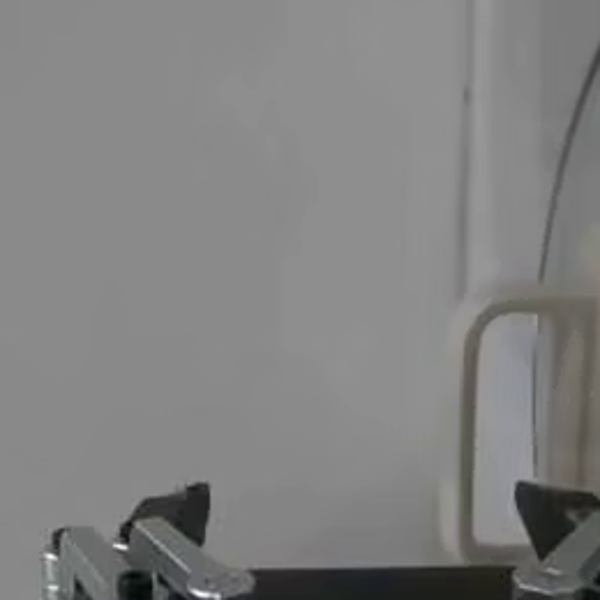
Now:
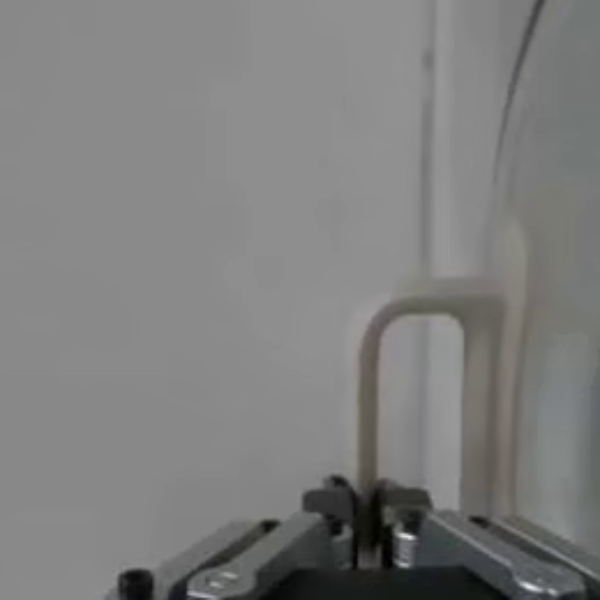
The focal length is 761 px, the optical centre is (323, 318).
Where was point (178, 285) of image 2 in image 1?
[224, 311]
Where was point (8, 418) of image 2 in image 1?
[57, 438]
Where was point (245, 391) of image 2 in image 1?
[286, 414]
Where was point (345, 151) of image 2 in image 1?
[385, 184]
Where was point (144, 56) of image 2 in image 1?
[196, 94]
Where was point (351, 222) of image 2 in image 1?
[391, 252]
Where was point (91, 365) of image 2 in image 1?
[138, 388]
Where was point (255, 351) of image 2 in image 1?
[296, 376]
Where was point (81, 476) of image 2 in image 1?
[126, 496]
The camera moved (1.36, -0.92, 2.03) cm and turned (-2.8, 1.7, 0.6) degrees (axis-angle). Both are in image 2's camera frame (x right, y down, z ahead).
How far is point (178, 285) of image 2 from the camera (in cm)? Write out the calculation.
In image 1: (224, 311)
Lens distortion: small
Without the rotation = (224, 311) rotated by (2.8, -1.7, -0.6) degrees = (200, 275)
Shift in x = 200 - 178 = 22 px
Pixels from centre = 200 - 323 = -123 px
Depth = (focal length * move right - pixels from centre * move ahead) / shift = (761 * 1.36 - (-123) * 2.03) / 22 = (1034.96 - (-249.69)) / 22 = 1284.65 / 22 = 58.4 cm
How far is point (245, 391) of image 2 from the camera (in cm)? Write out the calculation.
In image 1: (286, 414)
Lens distortion: small
Without the rotation = (286, 414) rotated by (2.8, -1.7, -0.6) degrees = (264, 377)
Shift in x = 264 - 245 = 19 px
Pixels from centre = 264 - 323 = -59 px
Depth = (focal length * move right - pixels from centre * move ahead) / shift = (761 * 1.36 - (-59) * 2.03) / 19 = (1034.96 - (-119.77)) / 19 = 1154.73 / 19 = 60.8 cm
